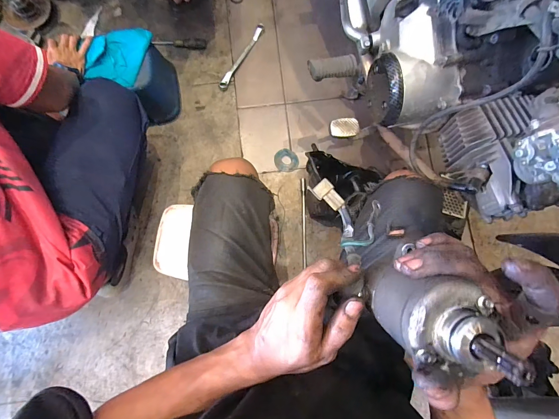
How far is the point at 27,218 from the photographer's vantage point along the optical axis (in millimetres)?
466

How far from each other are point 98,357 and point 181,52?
913 mm

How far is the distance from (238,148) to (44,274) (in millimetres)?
545

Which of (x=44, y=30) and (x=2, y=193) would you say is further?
(x=44, y=30)

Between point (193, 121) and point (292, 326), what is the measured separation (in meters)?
0.772

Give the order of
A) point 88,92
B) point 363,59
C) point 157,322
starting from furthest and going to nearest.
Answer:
point 157,322 > point 363,59 > point 88,92

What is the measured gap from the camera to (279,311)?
0.248 meters

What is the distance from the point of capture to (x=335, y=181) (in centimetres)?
76.6

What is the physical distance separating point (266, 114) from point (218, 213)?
0.473 m

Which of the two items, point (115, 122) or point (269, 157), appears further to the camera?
point (269, 157)

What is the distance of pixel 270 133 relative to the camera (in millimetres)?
870

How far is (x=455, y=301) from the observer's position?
174mm

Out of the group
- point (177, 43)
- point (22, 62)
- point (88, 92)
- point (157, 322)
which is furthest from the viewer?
point (177, 43)

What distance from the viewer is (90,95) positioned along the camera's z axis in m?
0.550

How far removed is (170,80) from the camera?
2.740 feet

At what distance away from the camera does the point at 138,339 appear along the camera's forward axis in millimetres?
785

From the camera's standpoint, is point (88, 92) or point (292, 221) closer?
point (88, 92)

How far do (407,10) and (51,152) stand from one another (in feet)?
2.250

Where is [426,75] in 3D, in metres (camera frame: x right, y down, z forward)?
(0.239, -0.219, 0.468)

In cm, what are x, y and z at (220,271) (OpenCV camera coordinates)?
(-10.1, 10.5, 48.7)

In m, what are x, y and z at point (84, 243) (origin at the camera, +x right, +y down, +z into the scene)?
(-0.360, 0.063, 0.529)

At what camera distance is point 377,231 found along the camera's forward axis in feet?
1.523

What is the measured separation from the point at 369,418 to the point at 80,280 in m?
0.508
